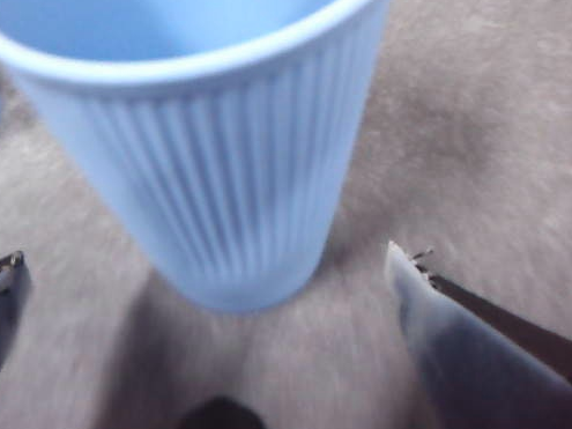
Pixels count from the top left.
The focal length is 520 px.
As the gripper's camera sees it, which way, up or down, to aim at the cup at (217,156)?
up

